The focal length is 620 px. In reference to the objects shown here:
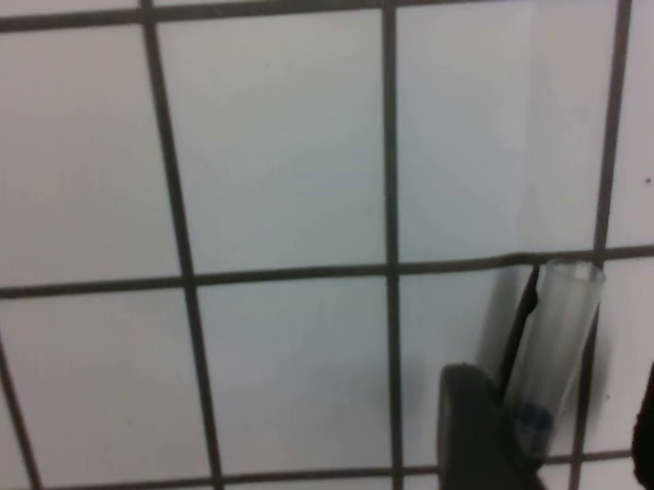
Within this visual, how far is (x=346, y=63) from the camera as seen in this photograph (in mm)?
111

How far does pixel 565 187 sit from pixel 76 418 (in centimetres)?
11.2

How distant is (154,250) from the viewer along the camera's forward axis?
122 mm

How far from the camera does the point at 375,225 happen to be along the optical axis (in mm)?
121

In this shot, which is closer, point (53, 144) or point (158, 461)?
point (53, 144)

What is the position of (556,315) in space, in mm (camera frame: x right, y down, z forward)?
(45, 12, 119)

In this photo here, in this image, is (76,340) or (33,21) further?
(76,340)

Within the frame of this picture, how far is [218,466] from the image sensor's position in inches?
5.48

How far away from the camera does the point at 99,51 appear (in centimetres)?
10.9

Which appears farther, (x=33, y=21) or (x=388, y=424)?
(x=388, y=424)

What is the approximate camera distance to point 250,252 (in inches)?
4.81

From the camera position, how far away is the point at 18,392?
0.132m

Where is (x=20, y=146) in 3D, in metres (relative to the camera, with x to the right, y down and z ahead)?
(-0.056, -0.020, 0.115)

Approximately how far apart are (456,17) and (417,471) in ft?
0.315

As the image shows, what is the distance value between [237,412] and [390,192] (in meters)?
0.059

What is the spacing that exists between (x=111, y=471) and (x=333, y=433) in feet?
0.165

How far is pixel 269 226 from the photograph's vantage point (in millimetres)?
120

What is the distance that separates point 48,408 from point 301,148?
78 millimetres

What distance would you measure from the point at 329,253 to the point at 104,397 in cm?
5.8

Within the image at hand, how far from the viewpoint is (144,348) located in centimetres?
12.9

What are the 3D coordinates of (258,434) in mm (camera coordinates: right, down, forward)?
(-14, 40, 136)
